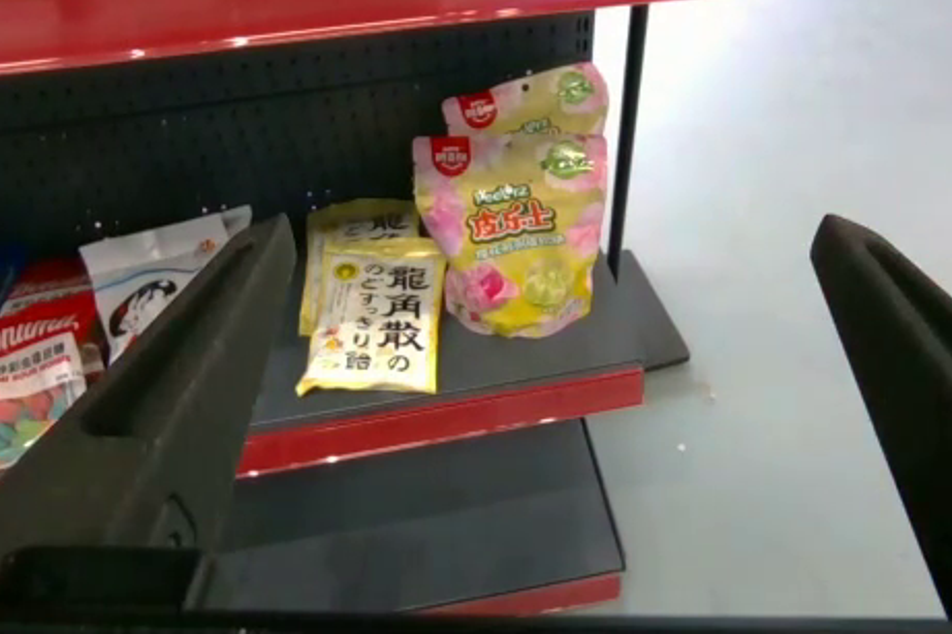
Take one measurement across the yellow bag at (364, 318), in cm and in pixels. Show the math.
Real size ≈ 12.2 cm
Edges: (316, 314), (438, 324)
Size in the image = √((438 - 316)² + (324 - 314)²) = 122 px
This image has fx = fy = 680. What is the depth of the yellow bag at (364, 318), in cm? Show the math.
Depth = focal length × real size / size in the image = 680 × 12.2 / 122 = 68.0 cm
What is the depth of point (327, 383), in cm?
63.6
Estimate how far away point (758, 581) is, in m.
1.081
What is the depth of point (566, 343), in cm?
68.8
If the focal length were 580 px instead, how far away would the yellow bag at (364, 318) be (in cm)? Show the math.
Depth = focal length × real size / size in the image = 580 × 12.2 / 122 = 58.0 cm
